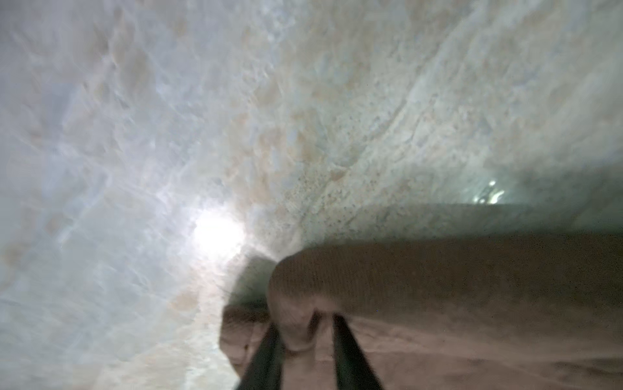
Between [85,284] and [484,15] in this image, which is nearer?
[484,15]

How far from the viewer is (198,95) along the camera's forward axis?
75mm

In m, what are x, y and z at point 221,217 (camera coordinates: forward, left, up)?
(0.093, 0.036, -0.007)

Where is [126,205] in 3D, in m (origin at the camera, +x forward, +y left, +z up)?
(0.090, 0.074, -0.002)

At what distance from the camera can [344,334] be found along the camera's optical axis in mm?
80

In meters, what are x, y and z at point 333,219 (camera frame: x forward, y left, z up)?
(0.095, -0.012, -0.008)

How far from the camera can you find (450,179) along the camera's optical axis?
8.9 cm

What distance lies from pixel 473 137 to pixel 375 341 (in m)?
0.091

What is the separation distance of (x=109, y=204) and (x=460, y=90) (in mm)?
140

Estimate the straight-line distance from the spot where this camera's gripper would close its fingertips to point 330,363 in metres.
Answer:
0.044

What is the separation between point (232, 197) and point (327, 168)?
40mm

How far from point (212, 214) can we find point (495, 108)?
115mm

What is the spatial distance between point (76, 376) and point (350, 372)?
0.175 meters

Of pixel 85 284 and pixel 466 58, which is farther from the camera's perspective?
pixel 85 284

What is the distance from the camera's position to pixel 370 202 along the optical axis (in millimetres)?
92

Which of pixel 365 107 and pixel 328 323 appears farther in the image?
pixel 328 323

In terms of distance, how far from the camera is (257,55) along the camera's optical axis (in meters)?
0.070

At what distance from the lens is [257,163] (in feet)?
0.276

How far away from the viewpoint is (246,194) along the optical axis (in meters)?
0.089

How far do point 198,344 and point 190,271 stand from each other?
49 mm

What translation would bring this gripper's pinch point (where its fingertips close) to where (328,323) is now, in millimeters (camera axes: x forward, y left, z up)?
(3, -10, 0)

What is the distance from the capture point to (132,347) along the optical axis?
0.403 feet

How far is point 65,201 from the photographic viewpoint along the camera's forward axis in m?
0.088

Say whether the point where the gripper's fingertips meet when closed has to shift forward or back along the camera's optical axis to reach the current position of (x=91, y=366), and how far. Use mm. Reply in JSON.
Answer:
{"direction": "forward", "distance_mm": 34}

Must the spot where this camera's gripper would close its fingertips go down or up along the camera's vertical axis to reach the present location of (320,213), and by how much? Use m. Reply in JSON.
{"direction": "up", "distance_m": 0.046}
